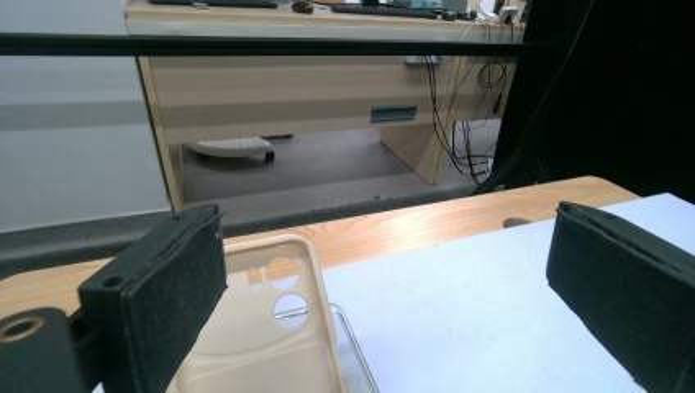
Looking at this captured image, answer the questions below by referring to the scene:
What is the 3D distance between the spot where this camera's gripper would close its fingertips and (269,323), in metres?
0.11

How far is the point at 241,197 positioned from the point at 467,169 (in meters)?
1.13

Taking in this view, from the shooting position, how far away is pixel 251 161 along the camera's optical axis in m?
1.87

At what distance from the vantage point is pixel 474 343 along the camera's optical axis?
0.27 m

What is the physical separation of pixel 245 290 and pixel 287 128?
1.25 meters

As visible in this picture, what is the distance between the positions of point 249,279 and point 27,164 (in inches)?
50.78

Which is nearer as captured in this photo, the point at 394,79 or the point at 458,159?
the point at 394,79

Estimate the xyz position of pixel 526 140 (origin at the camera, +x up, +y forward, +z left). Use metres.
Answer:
(0.222, 1.405, -0.707)

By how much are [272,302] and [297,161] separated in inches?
68.58

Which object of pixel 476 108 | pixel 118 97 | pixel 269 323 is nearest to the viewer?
pixel 269 323

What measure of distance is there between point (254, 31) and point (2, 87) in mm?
708

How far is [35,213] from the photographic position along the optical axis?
3.812 ft

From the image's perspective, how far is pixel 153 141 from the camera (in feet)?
3.89

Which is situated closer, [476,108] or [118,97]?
[118,97]

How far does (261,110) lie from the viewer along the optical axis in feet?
4.28

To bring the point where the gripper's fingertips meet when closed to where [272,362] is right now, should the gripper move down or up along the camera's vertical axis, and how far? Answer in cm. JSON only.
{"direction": "down", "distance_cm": 7.7}

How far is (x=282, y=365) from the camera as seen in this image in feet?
0.59

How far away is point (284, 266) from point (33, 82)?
120.6 centimetres

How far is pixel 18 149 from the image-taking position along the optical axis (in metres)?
1.05

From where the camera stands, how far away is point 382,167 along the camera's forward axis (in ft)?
6.25

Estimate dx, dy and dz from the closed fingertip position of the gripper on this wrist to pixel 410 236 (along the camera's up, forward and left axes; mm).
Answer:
(-40, 302, -63)

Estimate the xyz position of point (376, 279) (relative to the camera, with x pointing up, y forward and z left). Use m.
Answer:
(-0.076, 0.325, -0.025)

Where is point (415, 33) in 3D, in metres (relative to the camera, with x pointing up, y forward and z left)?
(0.611, 1.333, -0.251)

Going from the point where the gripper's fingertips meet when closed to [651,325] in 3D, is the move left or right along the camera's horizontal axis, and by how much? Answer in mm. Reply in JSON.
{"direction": "right", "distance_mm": 47}

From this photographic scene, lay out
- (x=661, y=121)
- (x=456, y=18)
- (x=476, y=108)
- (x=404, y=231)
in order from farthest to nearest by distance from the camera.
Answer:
1. (x=476, y=108)
2. (x=456, y=18)
3. (x=661, y=121)
4. (x=404, y=231)

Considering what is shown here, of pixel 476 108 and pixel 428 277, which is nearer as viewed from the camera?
pixel 428 277

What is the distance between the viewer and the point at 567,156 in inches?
56.55
